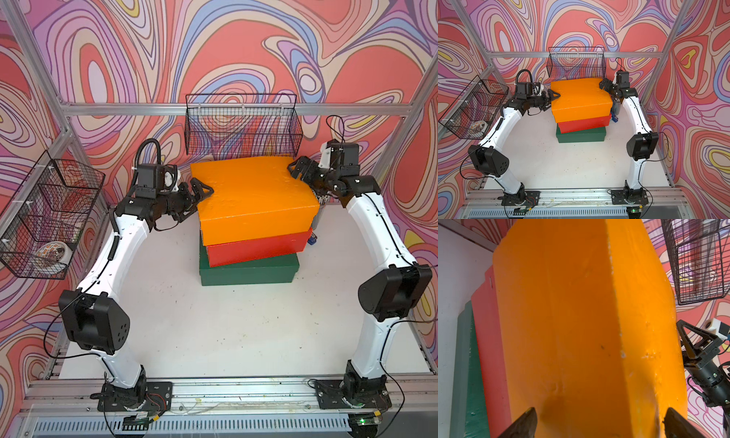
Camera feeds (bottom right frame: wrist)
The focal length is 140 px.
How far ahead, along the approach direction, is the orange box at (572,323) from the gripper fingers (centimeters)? 1.0
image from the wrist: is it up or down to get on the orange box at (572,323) up
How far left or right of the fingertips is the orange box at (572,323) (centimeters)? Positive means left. +1.5
